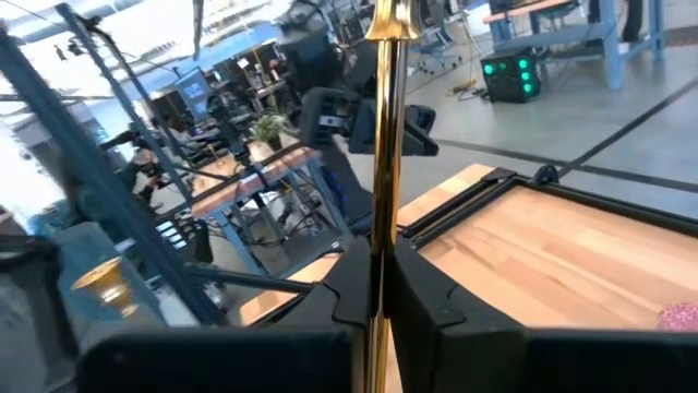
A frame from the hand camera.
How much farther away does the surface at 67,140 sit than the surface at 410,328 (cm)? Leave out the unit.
43.2
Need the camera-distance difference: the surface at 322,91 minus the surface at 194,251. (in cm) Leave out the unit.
-176.6
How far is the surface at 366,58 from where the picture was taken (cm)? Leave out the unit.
39.8
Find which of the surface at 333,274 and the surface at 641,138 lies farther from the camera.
surface at 641,138
